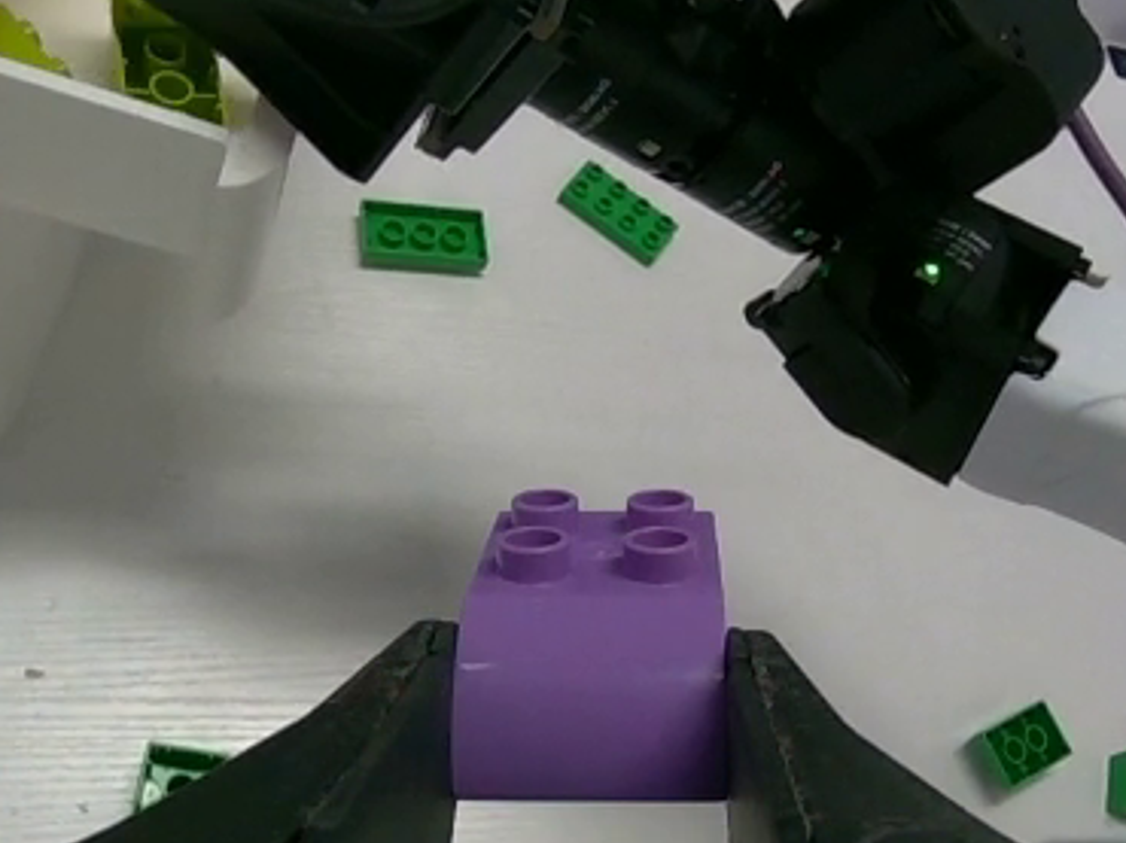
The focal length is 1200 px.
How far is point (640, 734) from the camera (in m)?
0.135
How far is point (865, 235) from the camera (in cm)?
35.1
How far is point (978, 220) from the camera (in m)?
0.352
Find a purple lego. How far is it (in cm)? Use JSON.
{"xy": [594, 646], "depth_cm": 13.6}
